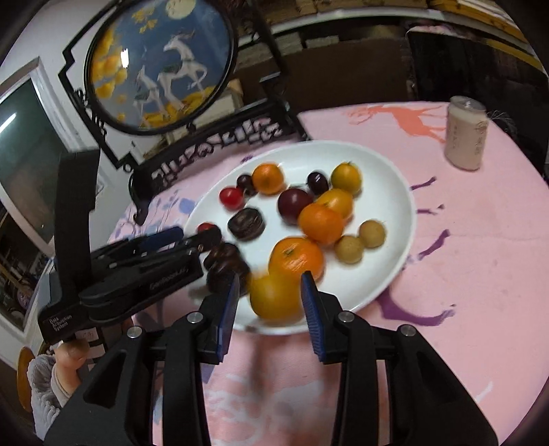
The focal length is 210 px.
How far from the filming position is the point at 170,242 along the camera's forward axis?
0.212m

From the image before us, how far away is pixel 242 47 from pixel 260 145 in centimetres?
87.4

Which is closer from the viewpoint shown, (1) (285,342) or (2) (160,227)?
(1) (285,342)

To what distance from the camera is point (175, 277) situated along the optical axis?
12.0cm

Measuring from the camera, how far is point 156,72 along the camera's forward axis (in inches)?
10.22

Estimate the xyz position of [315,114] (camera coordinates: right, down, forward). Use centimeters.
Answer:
(10.0, -25.0, 43.0)

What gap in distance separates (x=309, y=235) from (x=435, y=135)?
30.4 centimetres

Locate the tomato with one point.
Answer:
[206, 227]

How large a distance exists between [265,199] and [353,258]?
149 millimetres

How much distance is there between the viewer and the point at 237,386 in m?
0.137

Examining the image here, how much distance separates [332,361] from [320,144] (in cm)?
26.9

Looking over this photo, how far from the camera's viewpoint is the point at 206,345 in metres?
0.064

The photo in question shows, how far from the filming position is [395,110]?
1.116 ft

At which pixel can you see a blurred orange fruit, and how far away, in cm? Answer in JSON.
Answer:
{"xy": [276, 295], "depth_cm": 14.1}

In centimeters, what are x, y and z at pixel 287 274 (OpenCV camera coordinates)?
(1.2, 3.9, 15.8)

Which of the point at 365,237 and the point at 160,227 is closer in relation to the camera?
the point at 365,237

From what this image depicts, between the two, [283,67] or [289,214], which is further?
[283,67]

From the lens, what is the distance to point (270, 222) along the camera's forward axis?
247 millimetres

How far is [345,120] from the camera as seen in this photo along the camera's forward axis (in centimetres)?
36.8
